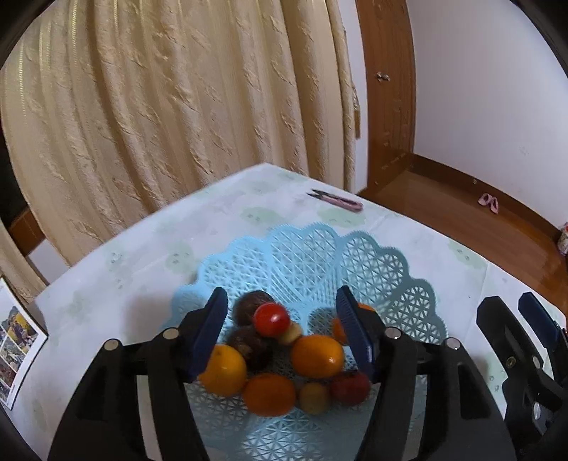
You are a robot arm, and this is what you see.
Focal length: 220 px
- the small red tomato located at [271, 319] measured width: 2.8 centimeters
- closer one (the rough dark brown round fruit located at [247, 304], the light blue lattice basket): The rough dark brown round fruit
